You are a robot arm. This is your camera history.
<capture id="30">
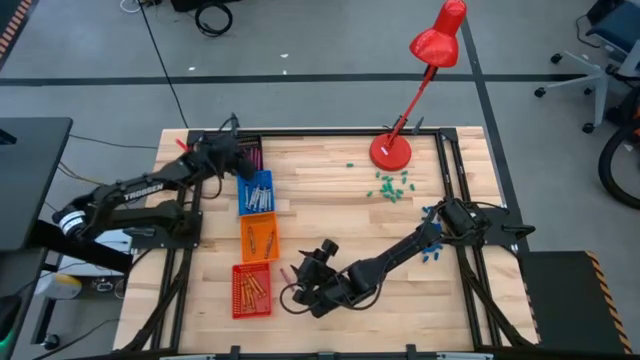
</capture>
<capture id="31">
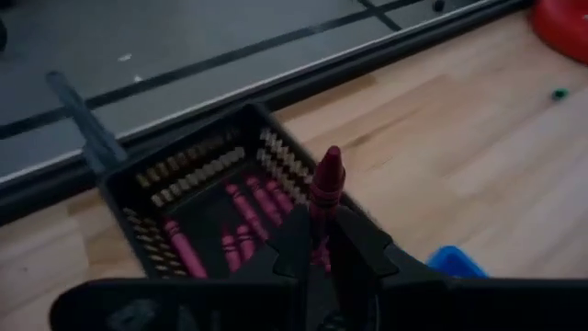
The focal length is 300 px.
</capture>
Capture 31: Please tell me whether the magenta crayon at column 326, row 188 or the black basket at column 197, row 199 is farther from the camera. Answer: The black basket.
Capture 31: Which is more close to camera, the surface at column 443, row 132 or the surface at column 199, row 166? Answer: The surface at column 199, row 166.
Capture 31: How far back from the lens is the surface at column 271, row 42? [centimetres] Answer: 137.2 cm.
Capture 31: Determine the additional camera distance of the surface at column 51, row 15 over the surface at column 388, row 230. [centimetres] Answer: 118.2 cm.
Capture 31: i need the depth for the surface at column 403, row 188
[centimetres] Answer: 24.5 cm.
